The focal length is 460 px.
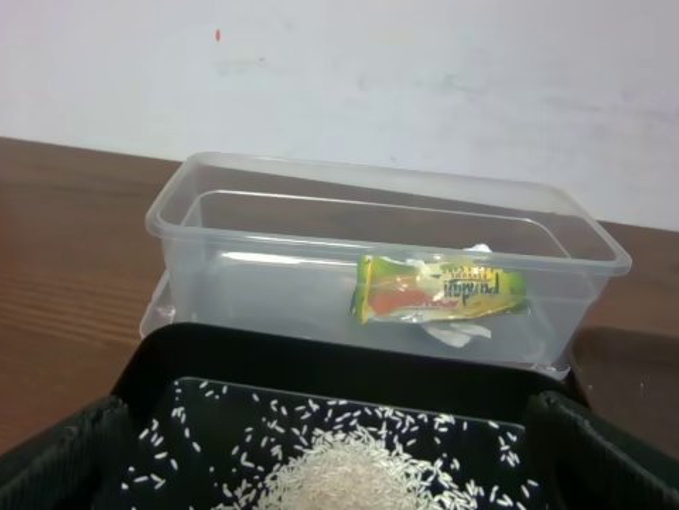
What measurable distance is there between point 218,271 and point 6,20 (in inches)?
20.26

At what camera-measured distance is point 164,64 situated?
55.5 cm

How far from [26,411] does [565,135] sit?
1.952 ft

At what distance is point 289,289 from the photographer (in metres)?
0.288

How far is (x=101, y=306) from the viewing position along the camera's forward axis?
358 mm

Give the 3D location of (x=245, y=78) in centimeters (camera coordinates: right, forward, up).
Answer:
(-11.5, 55.6, 21.5)

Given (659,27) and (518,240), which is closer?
(518,240)

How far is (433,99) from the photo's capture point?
550 millimetres

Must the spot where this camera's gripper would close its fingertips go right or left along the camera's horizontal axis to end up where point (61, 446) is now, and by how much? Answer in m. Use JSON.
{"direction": "left", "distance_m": 0.040}

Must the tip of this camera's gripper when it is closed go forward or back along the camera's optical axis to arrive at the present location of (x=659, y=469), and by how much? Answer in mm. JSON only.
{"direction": "back", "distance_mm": 31}

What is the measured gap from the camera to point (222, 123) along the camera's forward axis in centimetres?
58.7

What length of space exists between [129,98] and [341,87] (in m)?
0.274

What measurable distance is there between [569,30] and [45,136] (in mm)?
668

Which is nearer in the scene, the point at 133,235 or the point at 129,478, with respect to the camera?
the point at 129,478

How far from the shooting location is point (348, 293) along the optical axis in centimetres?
30.2

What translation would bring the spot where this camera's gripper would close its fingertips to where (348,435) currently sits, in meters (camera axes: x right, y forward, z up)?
(0.009, 0.186, -0.077)

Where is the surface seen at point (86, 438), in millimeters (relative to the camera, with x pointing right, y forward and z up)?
(-43, 76, -31)

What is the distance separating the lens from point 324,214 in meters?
0.397

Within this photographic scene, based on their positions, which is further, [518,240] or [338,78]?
[338,78]

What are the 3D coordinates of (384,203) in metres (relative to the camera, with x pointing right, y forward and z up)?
(0.037, 0.388, 0.043)

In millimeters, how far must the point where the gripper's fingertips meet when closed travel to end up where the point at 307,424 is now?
203

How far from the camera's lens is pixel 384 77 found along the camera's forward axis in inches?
21.37

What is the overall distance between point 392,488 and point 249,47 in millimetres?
488

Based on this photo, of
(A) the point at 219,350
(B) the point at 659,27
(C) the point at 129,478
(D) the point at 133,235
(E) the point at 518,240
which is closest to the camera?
(C) the point at 129,478

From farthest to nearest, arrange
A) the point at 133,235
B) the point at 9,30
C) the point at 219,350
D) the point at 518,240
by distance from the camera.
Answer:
1. the point at 9,30
2. the point at 133,235
3. the point at 518,240
4. the point at 219,350

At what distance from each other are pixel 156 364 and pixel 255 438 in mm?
77

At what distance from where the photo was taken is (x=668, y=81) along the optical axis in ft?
1.707
